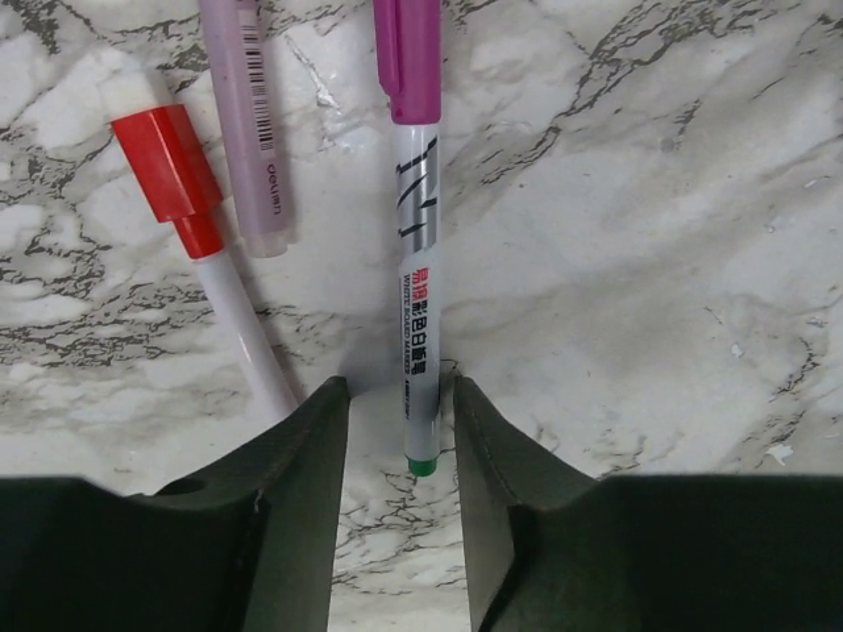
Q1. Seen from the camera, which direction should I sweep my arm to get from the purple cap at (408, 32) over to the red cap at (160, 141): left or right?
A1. Left.

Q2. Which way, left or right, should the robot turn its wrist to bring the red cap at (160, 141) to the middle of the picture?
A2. Left.

